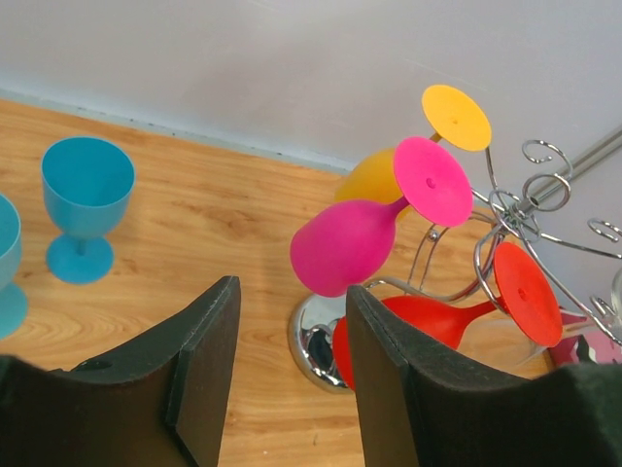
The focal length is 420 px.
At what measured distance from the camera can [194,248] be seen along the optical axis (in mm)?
576

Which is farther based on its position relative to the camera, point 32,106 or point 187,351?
point 32,106

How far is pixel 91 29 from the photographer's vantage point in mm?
536

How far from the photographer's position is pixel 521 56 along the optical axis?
67.8cm

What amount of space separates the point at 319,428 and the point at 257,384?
0.095 meters

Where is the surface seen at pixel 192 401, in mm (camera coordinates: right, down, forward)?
(-24, 33, 82)

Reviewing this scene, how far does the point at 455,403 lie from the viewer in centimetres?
4.9

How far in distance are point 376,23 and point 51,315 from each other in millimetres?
559

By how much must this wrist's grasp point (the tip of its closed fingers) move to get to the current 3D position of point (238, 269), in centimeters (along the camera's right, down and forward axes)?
(-9.6, 3.0, 44.2)

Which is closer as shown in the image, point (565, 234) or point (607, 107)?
point (607, 107)

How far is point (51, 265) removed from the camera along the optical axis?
0.475 meters

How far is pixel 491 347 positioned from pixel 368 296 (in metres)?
0.696

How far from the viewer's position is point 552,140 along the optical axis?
0.860 metres

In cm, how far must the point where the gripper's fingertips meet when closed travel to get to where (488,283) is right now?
19.7

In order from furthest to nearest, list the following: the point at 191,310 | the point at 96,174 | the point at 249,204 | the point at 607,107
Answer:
the point at 607,107, the point at 249,204, the point at 96,174, the point at 191,310

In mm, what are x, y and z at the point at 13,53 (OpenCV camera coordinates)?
(-402, -243, 545)

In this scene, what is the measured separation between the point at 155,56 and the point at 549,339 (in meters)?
0.577

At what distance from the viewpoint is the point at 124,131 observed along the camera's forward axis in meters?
0.628

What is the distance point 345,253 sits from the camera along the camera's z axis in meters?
0.377

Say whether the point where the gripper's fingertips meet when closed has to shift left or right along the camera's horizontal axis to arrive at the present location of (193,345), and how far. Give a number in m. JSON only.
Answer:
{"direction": "left", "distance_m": 0.017}

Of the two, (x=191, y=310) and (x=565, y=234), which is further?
(x=565, y=234)

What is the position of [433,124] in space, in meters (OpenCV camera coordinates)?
(0.106, -0.095, 0.368)

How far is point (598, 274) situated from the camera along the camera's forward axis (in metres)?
0.871

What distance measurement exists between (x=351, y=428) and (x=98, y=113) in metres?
0.584

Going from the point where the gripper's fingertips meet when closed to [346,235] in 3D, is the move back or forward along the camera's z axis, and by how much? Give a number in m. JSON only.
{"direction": "forward", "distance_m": 0.223}

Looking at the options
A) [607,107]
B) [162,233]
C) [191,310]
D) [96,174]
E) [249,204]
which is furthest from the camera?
[607,107]

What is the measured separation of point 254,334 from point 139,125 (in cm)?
38.6
